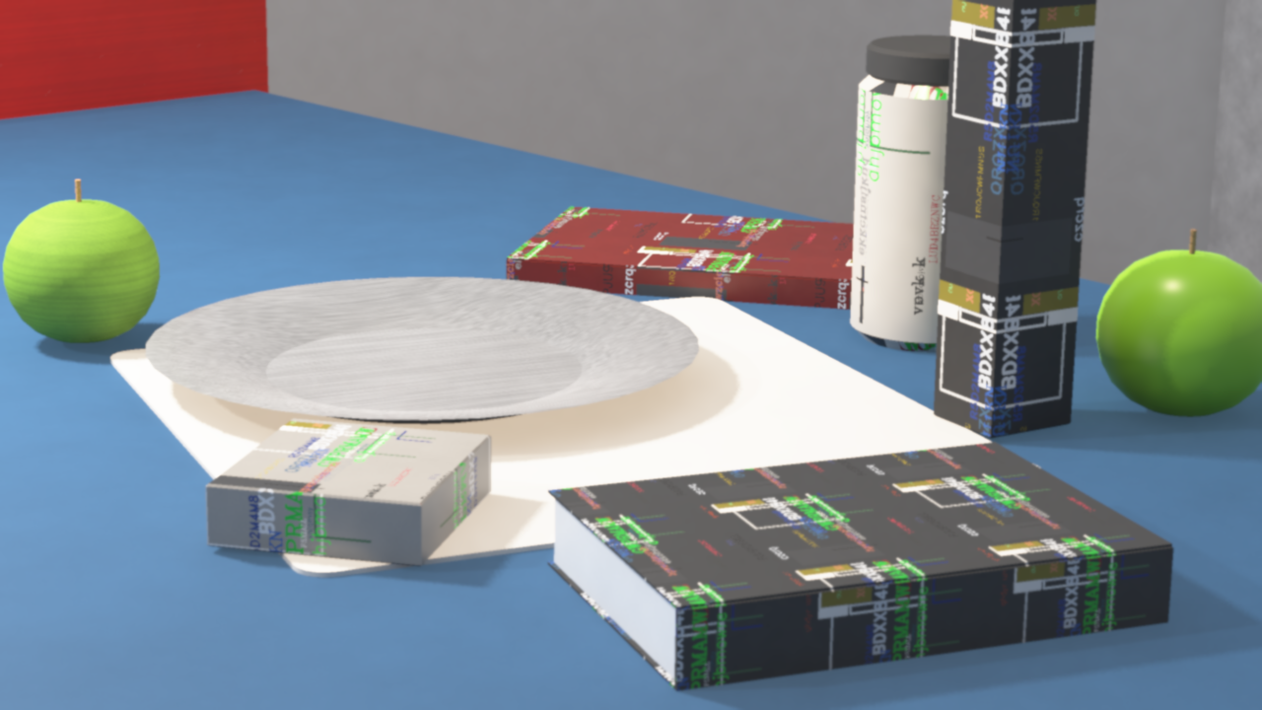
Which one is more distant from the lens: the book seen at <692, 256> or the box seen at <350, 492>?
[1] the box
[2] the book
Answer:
[2]
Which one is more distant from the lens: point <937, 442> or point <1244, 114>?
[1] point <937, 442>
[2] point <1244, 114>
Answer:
[2]
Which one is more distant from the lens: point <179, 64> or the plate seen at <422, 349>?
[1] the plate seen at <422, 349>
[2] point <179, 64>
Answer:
[2]
